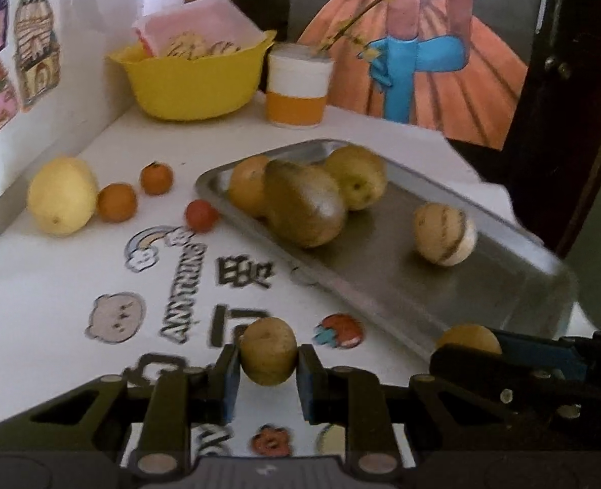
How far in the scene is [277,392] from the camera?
0.169 meters

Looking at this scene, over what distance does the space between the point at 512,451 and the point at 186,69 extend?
0.418 m

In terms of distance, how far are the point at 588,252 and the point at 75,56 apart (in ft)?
3.342

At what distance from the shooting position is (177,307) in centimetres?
20.3

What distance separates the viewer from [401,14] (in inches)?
26.88

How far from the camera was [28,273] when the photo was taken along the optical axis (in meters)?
0.201

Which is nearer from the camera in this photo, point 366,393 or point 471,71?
point 366,393

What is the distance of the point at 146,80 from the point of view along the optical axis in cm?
38.1

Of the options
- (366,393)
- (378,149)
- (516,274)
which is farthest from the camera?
(378,149)

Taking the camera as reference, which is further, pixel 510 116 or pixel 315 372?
pixel 510 116

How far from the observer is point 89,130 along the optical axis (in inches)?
14.72

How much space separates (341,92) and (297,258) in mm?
665

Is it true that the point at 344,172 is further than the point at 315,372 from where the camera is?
Yes

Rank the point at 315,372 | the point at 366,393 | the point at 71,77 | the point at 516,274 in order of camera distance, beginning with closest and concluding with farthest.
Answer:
1. the point at 366,393
2. the point at 315,372
3. the point at 516,274
4. the point at 71,77

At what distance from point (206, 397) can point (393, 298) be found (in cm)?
16.5

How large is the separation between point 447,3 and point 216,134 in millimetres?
638

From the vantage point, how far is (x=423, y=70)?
2.485 ft

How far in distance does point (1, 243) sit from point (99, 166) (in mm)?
142

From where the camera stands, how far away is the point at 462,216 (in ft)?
0.811

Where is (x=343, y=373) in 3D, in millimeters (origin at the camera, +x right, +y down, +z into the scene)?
(13, 38, 105)

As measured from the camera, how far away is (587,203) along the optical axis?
699 millimetres

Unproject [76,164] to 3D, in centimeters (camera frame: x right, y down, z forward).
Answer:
(-15.8, -5.9, 22.9)

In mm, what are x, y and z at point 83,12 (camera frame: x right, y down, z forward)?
(-227, -258, 300)
